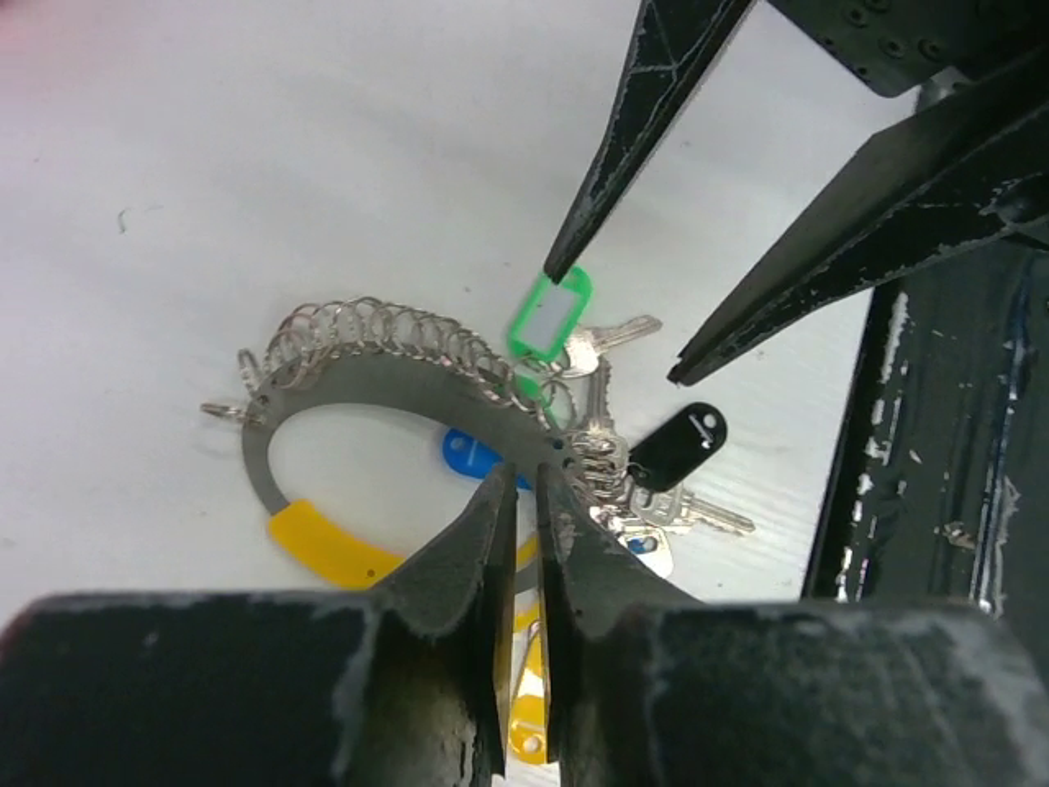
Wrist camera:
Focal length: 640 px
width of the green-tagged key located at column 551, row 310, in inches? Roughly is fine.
1

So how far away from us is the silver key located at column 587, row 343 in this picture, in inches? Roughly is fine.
10

